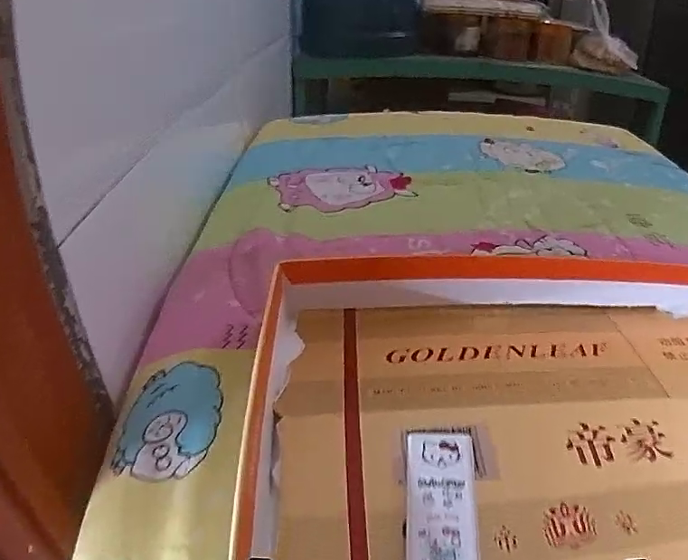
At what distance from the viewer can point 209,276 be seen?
358 millimetres

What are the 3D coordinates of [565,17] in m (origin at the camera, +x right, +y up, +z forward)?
(0.838, 1.155, 2.039)

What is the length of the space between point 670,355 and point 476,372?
0.112 meters

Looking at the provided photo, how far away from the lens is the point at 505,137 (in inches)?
24.22

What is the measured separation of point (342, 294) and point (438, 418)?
99 millimetres

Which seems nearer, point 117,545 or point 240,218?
point 117,545

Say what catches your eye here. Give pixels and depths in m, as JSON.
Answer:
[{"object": "orange-rimmed cardboard tray", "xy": [517, 270], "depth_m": 0.294}, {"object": "white Hello Kitty box", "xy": [440, 533], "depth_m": 0.168}]

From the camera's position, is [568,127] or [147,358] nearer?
[147,358]

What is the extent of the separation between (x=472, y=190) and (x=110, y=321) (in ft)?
1.005

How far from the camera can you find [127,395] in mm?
272

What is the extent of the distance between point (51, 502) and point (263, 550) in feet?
0.386

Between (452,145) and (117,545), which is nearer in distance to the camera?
(117,545)

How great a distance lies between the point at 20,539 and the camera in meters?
0.208

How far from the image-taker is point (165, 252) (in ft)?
1.260

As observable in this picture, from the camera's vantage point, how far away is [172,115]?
401mm

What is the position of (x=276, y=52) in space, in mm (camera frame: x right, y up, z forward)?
(-125, 384, 881)

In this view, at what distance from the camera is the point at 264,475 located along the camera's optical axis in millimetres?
197

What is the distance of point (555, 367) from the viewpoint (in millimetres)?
253
